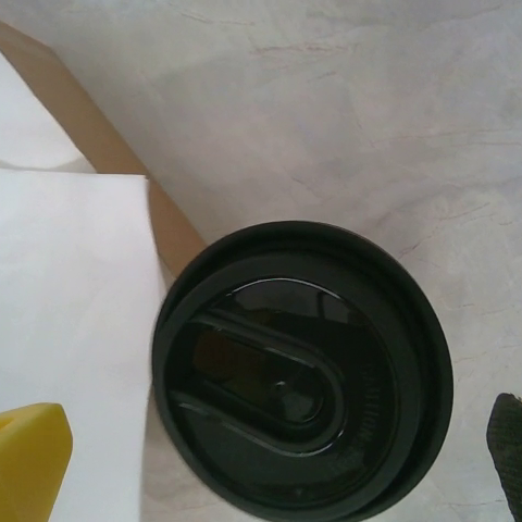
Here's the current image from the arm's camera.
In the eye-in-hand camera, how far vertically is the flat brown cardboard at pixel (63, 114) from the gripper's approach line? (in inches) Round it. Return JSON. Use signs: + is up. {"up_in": 2}
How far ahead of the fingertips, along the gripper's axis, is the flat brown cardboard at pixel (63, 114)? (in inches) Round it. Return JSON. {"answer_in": 6}
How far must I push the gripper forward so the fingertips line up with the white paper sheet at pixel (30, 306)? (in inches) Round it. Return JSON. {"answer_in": 5}
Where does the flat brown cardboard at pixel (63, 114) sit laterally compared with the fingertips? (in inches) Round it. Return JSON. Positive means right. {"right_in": -4}
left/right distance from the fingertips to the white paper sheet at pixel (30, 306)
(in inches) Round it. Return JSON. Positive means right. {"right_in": -5}
